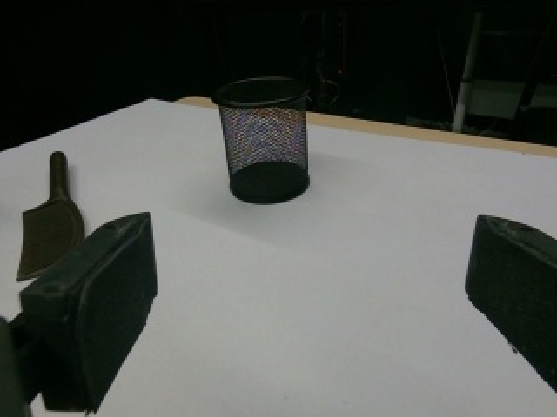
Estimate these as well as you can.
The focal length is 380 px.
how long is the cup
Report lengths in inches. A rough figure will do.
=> 5 in.
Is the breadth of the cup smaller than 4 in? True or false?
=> True.
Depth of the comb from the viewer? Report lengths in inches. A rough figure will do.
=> 13 in.
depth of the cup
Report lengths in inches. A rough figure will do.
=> 13 in.
